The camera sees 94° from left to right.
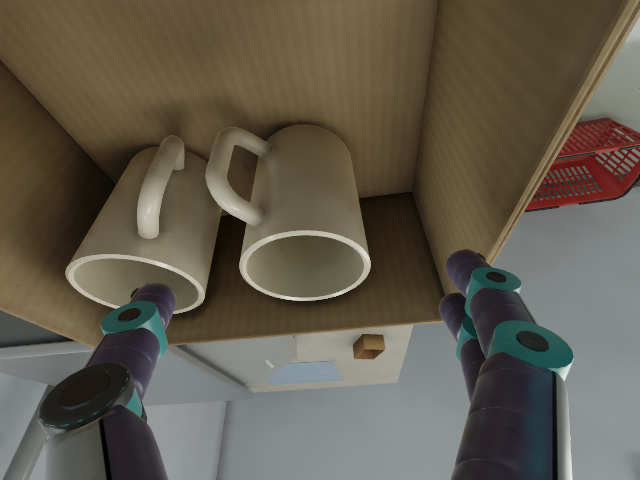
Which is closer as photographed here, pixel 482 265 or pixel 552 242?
pixel 482 265

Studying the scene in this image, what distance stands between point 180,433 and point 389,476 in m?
0.646

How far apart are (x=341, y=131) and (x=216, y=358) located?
34.6cm

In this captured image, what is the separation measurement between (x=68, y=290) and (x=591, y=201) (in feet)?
5.736

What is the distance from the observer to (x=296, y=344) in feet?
1.916

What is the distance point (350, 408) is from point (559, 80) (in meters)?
1.164

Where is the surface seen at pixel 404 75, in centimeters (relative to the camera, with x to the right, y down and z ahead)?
(5.6, -10.9, 19.7)

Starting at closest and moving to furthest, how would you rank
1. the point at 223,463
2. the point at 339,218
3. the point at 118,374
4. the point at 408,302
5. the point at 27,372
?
the point at 118,374 → the point at 339,218 → the point at 408,302 → the point at 27,372 → the point at 223,463

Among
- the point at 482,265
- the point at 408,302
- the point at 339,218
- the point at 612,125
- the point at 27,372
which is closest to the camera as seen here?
the point at 482,265

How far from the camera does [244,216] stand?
16.3cm

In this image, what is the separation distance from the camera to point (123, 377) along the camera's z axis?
7.1 cm

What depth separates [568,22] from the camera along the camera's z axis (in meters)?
0.079

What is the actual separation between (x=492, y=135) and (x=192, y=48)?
175mm

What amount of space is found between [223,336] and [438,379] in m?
1.072

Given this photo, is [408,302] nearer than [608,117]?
Yes

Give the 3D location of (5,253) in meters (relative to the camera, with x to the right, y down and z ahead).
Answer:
(-0.182, 0.008, 0.172)

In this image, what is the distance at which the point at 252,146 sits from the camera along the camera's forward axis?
0.649ft

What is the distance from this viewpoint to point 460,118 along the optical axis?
15.4 centimetres

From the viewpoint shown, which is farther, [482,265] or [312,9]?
[312,9]

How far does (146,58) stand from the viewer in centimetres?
18.3

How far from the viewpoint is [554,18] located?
0.084 meters

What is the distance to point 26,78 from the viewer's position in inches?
7.48

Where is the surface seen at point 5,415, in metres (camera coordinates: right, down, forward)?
(-0.461, 0.257, 0.435)
